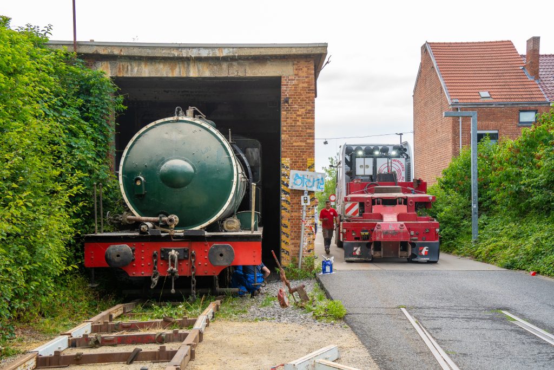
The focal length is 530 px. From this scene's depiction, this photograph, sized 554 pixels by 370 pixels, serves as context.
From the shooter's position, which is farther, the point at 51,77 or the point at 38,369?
the point at 51,77

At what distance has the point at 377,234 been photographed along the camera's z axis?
41.2ft

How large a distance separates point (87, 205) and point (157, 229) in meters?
2.08

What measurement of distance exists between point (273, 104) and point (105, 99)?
617 cm

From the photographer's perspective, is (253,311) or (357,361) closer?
(357,361)

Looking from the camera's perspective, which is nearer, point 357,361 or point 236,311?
point 357,361

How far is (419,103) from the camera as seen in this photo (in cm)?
3066

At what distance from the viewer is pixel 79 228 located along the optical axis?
28.4 ft

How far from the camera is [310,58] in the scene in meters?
11.1

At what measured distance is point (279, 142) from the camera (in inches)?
611

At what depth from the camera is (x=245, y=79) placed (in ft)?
38.1

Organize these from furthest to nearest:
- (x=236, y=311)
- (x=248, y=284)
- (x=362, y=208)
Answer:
(x=362, y=208) → (x=248, y=284) → (x=236, y=311)

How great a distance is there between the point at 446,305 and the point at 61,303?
5472 millimetres

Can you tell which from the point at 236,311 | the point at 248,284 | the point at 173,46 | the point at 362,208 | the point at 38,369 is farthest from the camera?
the point at 362,208

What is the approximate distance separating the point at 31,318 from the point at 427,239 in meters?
9.22

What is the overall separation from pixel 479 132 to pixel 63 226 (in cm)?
2163

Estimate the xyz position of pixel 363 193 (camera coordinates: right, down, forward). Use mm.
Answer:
(2404, 241, 14648)

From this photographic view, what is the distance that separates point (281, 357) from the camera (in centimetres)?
526

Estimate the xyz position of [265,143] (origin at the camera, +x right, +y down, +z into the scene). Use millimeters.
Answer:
(-328, -1217, 15562)

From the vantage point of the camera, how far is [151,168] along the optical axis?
25.0 ft

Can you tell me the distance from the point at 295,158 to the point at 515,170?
6372 mm

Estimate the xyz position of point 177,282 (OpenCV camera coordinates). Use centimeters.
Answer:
(-166, 162, 876)

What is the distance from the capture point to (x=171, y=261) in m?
7.26
